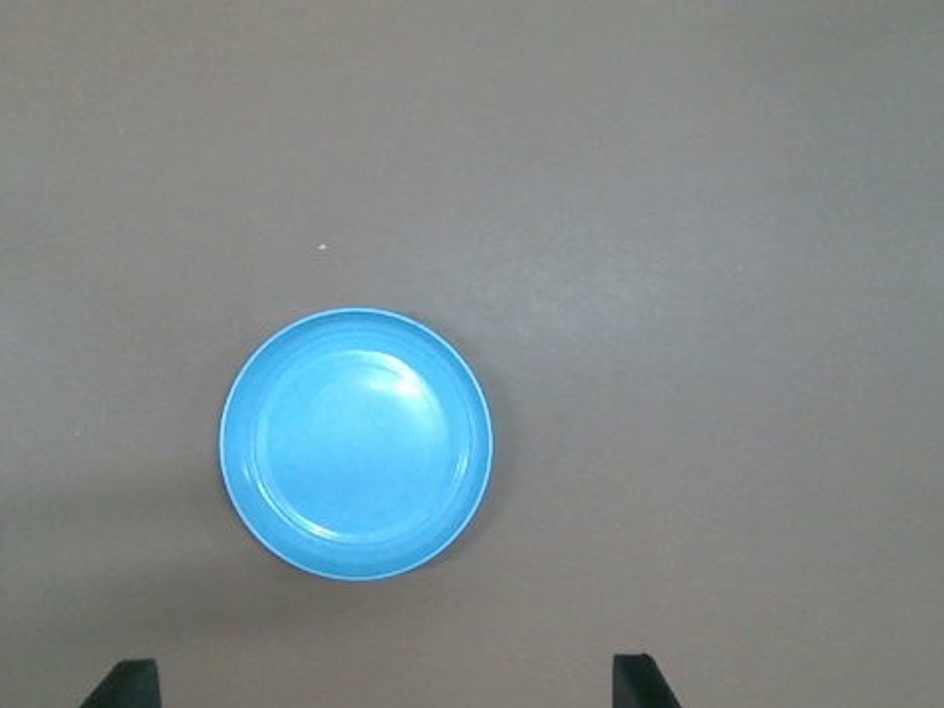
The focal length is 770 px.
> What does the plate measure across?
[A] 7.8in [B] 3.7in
[A]
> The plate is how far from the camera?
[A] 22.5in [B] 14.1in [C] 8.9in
[A]
